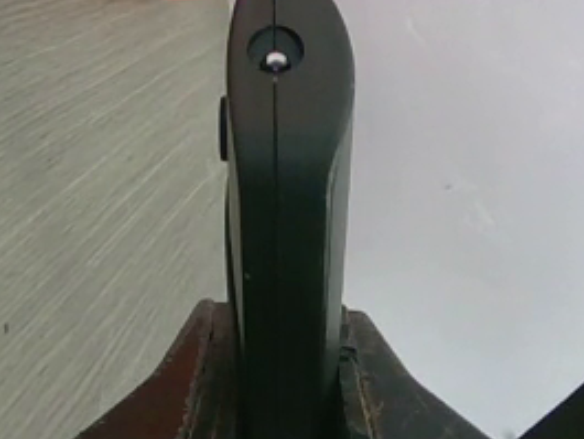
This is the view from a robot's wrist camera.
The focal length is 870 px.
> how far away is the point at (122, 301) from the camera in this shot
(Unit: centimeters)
approx. 37.9cm
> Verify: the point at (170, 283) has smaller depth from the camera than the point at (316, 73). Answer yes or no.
no
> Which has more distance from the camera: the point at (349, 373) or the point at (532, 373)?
the point at (532, 373)
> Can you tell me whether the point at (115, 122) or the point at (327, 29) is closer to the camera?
the point at (327, 29)
